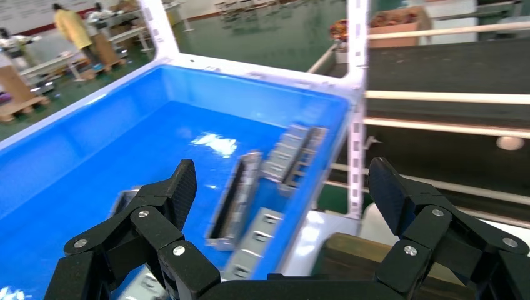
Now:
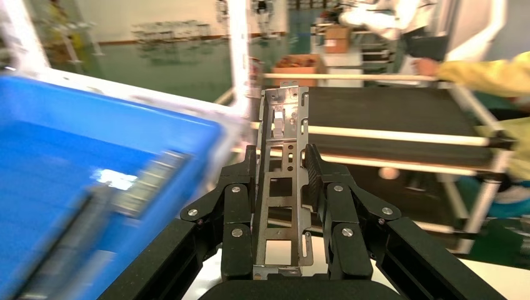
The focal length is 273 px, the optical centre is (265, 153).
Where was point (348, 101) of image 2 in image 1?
[458, 60]
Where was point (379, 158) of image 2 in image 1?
[500, 126]
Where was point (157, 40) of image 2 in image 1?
[238, 10]
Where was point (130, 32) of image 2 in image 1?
[214, 4]
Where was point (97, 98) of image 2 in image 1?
[231, 78]
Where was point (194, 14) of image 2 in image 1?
out of view
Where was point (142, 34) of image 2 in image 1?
[224, 5]
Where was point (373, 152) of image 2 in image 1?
[491, 119]
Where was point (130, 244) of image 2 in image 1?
[295, 204]
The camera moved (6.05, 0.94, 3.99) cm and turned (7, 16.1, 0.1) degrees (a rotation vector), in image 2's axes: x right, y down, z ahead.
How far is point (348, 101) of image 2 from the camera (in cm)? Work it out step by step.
In image 1: (458, 60)
Lens distortion: small
Corrected for the turn = (458, 60) rotated by (-7, -16.1, -0.1) degrees = (356, 106)
Shift in x = 356 - 348 = 8 px, too small to triangulate
Depth by eye ≈ 134.2 cm
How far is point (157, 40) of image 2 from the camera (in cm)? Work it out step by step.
In image 1: (238, 10)
Lens distortion: small
Corrected for the turn = (238, 10) rotated by (-7, -16.1, -0.1) degrees = (160, 42)
Shift in x = 160 - 157 = 3 px, too small to triangulate
Depth by eye ≈ 515.1 cm
